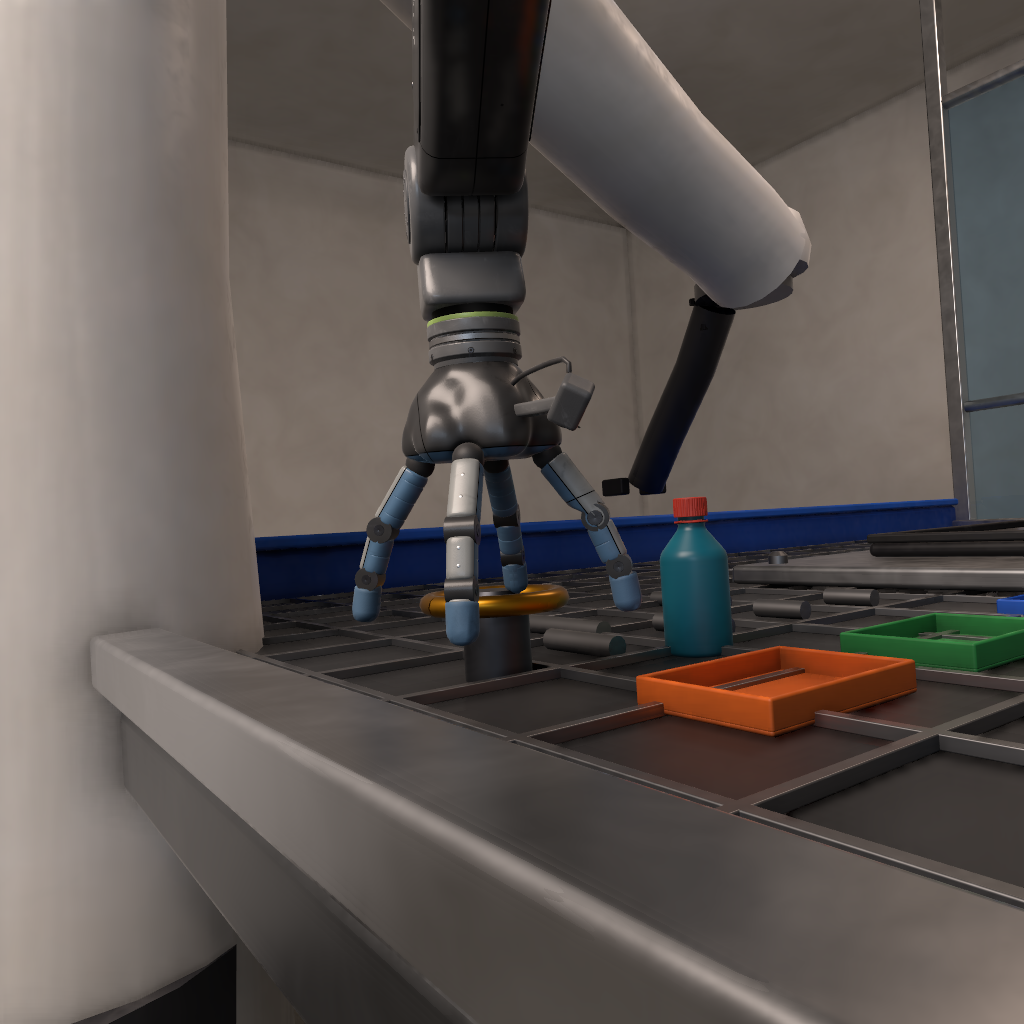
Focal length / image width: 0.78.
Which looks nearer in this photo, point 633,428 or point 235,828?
point 235,828

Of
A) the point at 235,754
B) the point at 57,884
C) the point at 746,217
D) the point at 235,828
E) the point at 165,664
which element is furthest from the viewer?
the point at 746,217

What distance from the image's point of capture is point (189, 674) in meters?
0.442

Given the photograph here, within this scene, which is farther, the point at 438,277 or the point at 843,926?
the point at 438,277

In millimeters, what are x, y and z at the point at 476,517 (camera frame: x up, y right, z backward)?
(-3, -20, -448)

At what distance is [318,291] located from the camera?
5058mm

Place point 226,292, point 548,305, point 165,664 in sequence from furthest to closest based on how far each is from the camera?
point 548,305 > point 226,292 > point 165,664

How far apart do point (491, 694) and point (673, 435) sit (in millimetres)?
1783

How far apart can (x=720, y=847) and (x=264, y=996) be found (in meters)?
0.791

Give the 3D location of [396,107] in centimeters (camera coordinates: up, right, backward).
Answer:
(228.3, -65.2, -453.1)

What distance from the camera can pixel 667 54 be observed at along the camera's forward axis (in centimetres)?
417.0

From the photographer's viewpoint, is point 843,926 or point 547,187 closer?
point 843,926

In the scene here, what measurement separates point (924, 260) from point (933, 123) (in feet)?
5.662

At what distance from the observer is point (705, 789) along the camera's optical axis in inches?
13.35

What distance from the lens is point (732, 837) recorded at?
0.574 ft

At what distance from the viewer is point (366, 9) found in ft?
12.048

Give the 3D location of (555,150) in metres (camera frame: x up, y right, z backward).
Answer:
(0.651, 0.078, -1.444)

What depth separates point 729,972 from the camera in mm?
125

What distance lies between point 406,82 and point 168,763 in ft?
14.766

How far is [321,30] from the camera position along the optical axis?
3805 millimetres

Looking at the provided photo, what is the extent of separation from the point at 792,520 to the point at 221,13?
6.433 feet

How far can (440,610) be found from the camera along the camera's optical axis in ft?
1.894

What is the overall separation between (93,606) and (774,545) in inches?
78.08
